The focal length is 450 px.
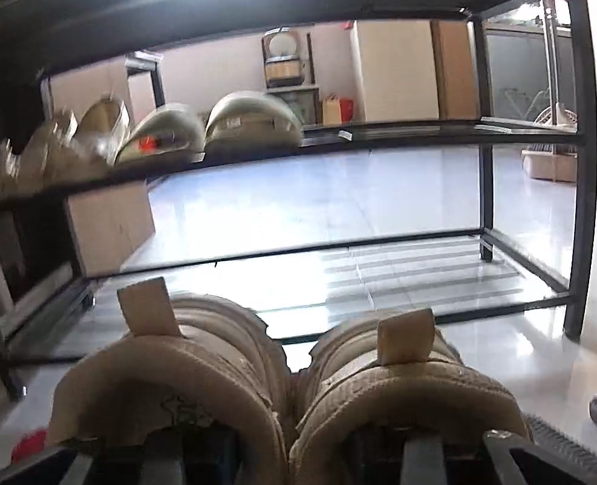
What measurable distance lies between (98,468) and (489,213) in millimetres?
792

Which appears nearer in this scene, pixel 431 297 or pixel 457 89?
pixel 431 297

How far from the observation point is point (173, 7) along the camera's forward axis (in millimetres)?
446

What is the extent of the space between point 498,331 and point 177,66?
2.911 m

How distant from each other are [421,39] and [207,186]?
1.608 metres

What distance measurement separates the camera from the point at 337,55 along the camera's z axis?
2.979 m

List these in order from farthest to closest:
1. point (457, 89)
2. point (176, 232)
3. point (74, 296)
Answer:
1. point (457, 89)
2. point (176, 232)
3. point (74, 296)

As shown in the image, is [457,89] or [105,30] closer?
[105,30]

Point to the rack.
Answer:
[527, 290]

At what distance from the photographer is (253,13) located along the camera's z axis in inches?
21.78

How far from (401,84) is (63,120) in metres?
2.356

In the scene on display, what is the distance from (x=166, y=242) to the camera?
117.9cm

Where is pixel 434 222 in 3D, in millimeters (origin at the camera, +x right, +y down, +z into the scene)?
(337, -54, 1088)

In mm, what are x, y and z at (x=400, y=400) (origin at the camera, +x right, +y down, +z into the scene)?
(23, 34, 94)

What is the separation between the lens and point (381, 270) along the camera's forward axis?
2.545ft

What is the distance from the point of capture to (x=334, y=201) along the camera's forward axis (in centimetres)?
140.6

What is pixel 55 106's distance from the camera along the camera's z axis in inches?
28.31

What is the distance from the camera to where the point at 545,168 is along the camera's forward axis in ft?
4.635
